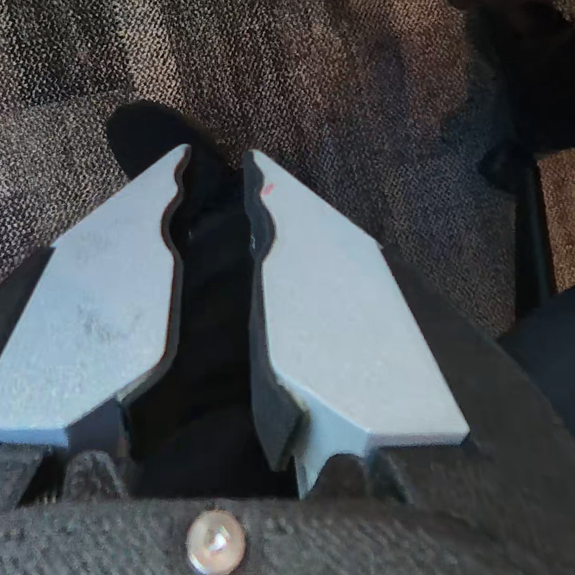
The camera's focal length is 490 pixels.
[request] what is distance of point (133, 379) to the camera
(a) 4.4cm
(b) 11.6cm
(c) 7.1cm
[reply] (c) 7.1cm
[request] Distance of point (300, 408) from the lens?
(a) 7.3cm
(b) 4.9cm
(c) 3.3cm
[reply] (a) 7.3cm
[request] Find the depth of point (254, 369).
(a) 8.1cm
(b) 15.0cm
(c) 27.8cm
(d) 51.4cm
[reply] (a) 8.1cm
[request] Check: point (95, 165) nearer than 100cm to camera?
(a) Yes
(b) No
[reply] (a) Yes
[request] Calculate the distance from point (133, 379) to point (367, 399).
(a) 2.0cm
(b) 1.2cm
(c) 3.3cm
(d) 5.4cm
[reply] (c) 3.3cm
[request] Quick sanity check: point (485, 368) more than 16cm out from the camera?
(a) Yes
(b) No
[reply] (b) No
